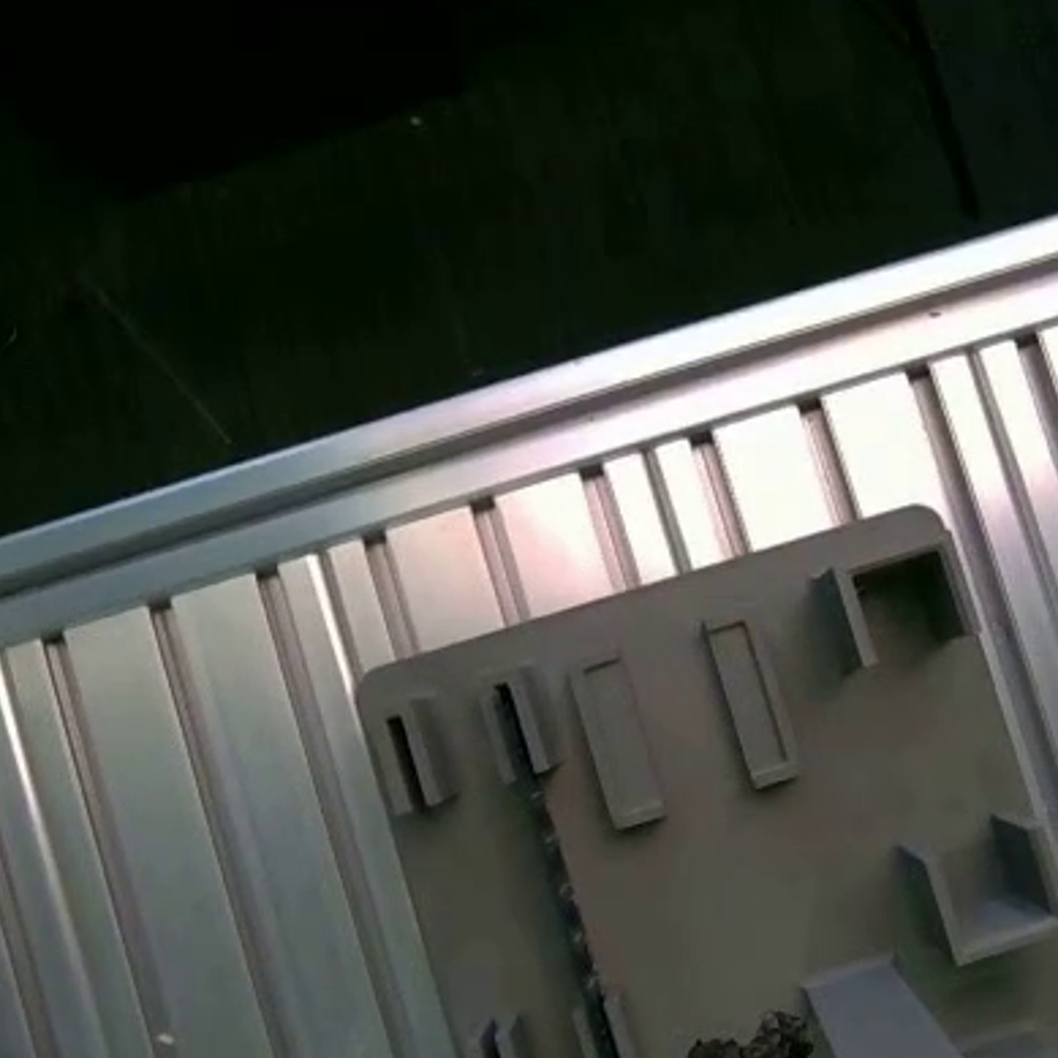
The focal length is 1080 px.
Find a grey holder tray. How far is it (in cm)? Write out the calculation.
Position in the image: (768, 752)
Opposite edges: (448, 1002), (1034, 825)
Apparent size = sqrt((1034 - 448)^2 + (1002 - 825)^2) = 612 px
Physical size ≈ 20.0 cm
Depth = focal length * physical size / apparent size = 1080 * 20.0 / 612 = 35.3 cm
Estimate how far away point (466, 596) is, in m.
0.374
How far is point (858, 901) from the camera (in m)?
0.359
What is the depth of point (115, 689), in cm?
37.4
